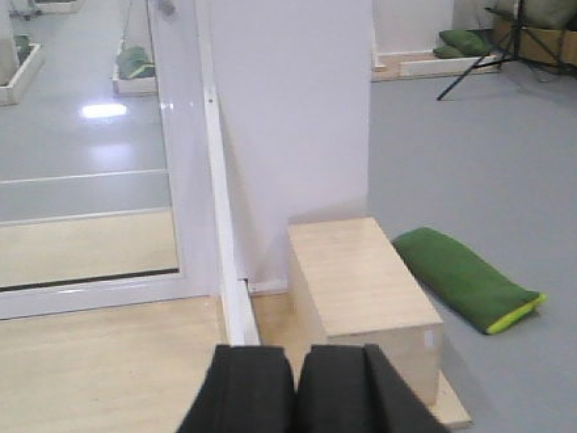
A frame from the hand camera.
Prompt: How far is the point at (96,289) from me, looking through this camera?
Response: Somewhere near 1.70 metres.

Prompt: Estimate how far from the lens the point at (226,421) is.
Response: 0.10 metres.

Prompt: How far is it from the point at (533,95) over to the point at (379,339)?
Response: I'd say 2.67 metres.

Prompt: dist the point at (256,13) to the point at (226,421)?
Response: They're about 1.47 metres apart.

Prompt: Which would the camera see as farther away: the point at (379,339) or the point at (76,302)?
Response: Probably the point at (76,302).

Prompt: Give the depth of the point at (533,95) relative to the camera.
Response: That's 3.51 metres.

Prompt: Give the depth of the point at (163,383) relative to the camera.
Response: Somewhere near 1.45 metres.

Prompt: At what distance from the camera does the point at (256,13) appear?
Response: Maybe 1.49 metres.

